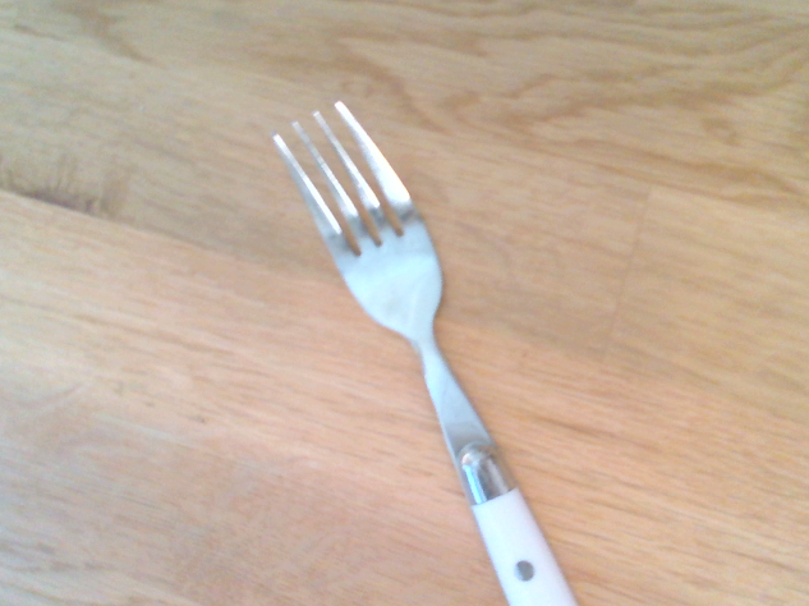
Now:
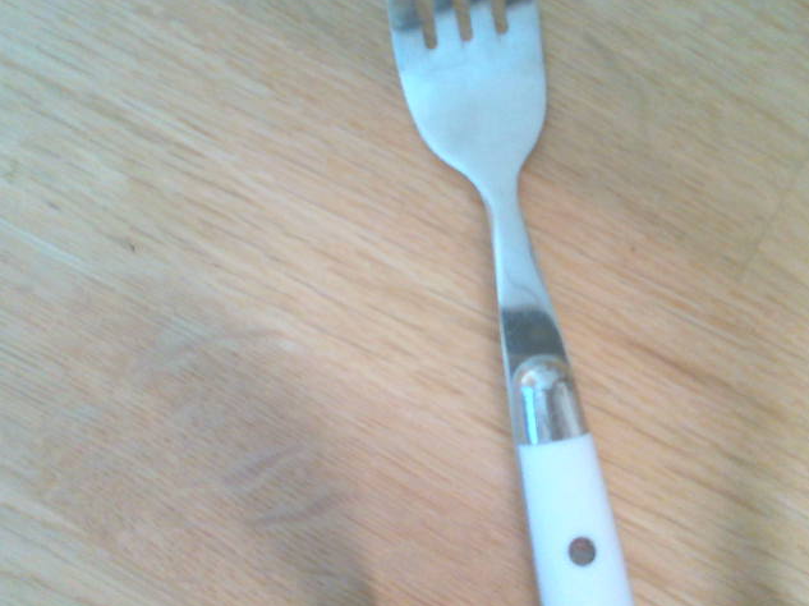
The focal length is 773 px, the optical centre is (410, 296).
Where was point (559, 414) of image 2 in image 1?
[489, 481]
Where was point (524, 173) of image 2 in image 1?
[440, 320]
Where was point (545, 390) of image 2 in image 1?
[478, 466]
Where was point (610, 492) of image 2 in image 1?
[545, 523]
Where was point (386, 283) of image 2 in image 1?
[367, 411]
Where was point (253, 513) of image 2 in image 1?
[315, 580]
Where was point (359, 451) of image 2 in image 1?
[374, 527]
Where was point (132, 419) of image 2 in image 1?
[226, 533]
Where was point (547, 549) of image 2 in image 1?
[504, 572]
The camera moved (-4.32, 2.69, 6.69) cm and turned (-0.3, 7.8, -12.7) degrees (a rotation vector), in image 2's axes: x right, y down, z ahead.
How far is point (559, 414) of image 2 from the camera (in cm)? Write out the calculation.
In image 1: (489, 481)
Lens distortion: small
Corrected for the turn = (489, 481) rotated by (0.3, -7.8, 12.7) degrees = (342, 478)
Shift in x = 342 − 559 = -217 px
Pixels from centre = 342 − 410 = -68 px
Depth = (focal length × move right − pixels from centre × move ahead) / shift = (773 × (-4.32) − (-68) × 6.69) / (-217) = (-3339.36 − (-454.92)) / (-217) = -2884.44 / (-217) = 13.3 cm
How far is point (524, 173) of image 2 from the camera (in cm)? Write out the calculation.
In image 1: (440, 320)
Lens distortion: small
Corrected for the turn = (440, 320) rotated by (0.3, -7.8, 12.7) degrees = (330, 310)
Shift in x = 330 − 524 = -194 px
Pixels from centre = 330 − 410 = -80 px
Depth = (focal length × move right − pixels from centre × move ahead) / shift = (773 × (-4.32) − (-80) × 6.69) / (-194) = (-3339.36 − (-535.2)) / (-194) = -2804.16 / (-194) = 14.5 cm
